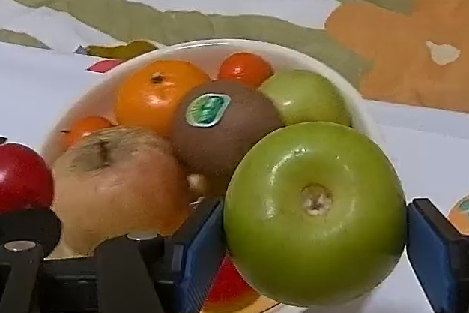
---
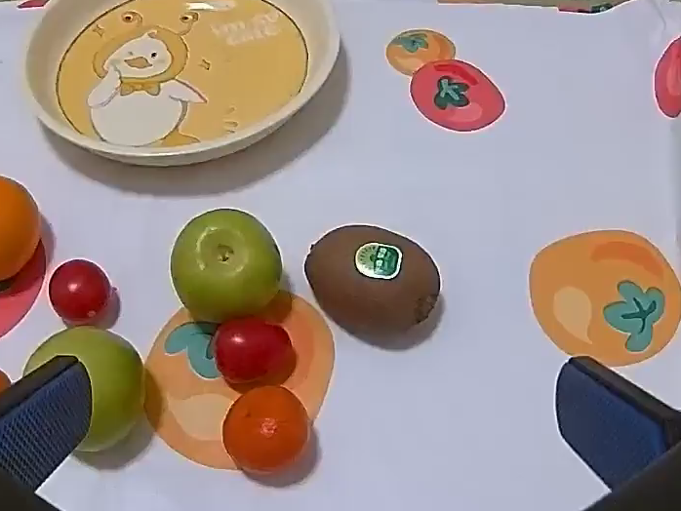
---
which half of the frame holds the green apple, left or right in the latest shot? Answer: left
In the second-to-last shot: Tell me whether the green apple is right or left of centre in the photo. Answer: right
